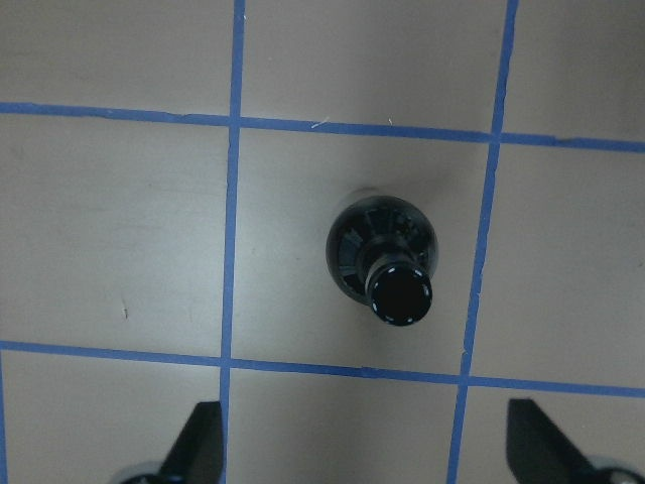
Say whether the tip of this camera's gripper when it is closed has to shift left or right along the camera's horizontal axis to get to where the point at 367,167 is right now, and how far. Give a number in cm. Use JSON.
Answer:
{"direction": "right", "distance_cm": 2.6}

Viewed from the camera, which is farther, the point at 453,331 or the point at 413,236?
the point at 453,331

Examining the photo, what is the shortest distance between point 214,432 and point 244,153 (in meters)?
0.336

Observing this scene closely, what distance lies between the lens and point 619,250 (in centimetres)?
44.1

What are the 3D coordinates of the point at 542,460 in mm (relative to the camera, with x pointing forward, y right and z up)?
(121, 56, -57)

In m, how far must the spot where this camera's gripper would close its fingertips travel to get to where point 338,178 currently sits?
0.302

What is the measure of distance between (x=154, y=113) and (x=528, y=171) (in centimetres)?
35.2

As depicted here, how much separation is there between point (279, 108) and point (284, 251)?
0.135 metres

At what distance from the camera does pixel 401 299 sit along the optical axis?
232 millimetres

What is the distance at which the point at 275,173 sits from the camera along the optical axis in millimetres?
440

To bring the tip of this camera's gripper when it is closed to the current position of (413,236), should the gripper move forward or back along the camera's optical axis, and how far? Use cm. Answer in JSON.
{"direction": "forward", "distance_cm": 12.5}

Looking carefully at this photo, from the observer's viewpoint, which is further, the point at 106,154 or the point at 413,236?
the point at 106,154

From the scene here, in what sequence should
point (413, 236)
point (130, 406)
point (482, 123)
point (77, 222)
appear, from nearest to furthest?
point (413, 236) → point (482, 123) → point (77, 222) → point (130, 406)

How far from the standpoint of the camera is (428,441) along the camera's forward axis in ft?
1.576

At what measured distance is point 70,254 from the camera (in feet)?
1.512

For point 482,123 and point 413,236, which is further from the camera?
point 482,123

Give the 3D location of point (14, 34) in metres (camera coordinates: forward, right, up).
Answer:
(0.427, -0.288, 0.191)

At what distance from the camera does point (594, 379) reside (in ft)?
1.520

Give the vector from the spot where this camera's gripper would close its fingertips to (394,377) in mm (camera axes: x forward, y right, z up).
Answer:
(310, 56, -79)

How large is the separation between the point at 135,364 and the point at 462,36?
1.465 feet

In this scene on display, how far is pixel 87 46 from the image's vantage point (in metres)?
0.427

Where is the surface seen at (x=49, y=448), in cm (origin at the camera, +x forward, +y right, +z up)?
(49.8, -29.7, -22.2)

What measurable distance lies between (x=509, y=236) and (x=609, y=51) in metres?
0.184

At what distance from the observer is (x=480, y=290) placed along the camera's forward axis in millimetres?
452

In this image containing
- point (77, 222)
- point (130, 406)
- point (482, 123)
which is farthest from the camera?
point (130, 406)

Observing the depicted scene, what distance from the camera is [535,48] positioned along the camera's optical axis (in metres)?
0.414

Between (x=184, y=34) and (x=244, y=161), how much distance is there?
4.91 inches
